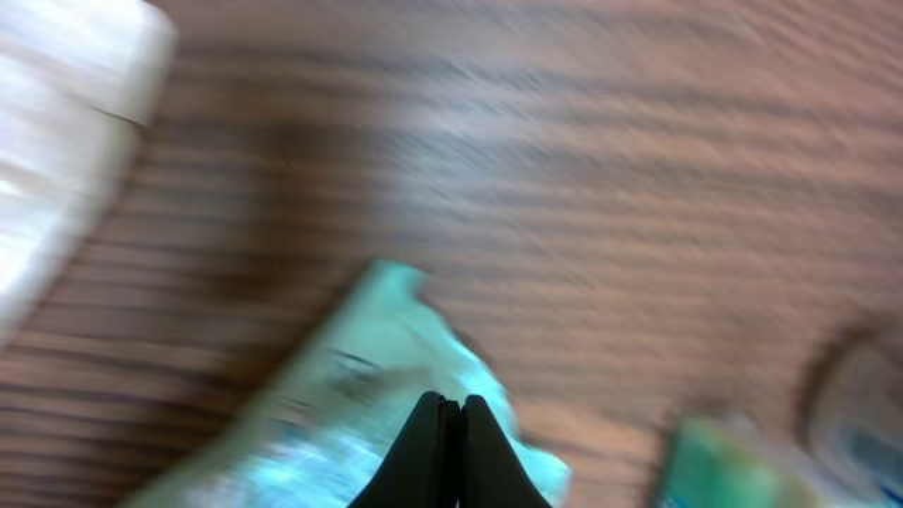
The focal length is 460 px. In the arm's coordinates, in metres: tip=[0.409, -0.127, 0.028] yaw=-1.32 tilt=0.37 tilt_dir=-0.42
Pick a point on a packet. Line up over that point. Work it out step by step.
Packet: at (337, 395)
Where the gripper would land: (424, 363)
Offset right in the picture ≈ -0.024 m
Offset up in the picture ≈ -0.007 m
Picture right, in the arm's axes = (cos(yaw), sin(yaw)) = (cos(-1.32), sin(-1.32)) = (0.248, -0.969)
Picture up, in the arm's axes = (-sin(yaw), cos(yaw)) = (0.969, 0.248)
Move = offset right × picture right + offset up × picture up = -0.024 × (0.248, -0.969) + (-0.007) × (0.969, 0.248) = (-0.013, 0.022) m
Target = tip + move = (0.409, -0.127) + (-0.013, 0.022) = (0.396, -0.105) m
Distance to move = √((-0.013)² + 0.022²) = 0.026 m
Lined up before the move (within 0.02 m)? 0.026 ≥ 0.02, so no
